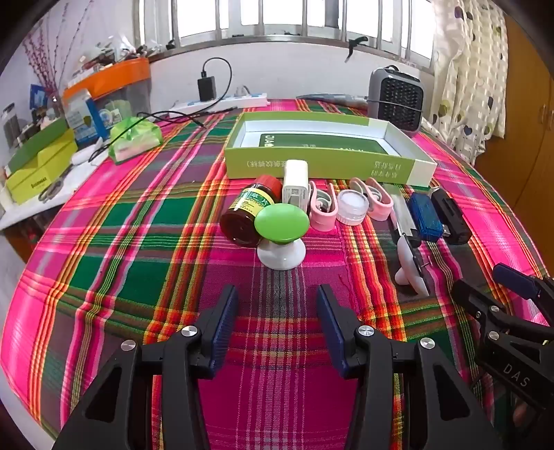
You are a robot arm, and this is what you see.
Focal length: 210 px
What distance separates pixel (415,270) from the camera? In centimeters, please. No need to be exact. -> I'd say 10 cm.
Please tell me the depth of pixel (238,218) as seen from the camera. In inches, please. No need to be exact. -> 5 in or so.
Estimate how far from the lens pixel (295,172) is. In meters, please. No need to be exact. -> Maybe 0.16 m.
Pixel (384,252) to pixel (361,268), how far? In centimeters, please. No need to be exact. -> Approximately 3 cm.
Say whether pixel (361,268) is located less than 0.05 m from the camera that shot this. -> Nope
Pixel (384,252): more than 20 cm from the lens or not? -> Nope
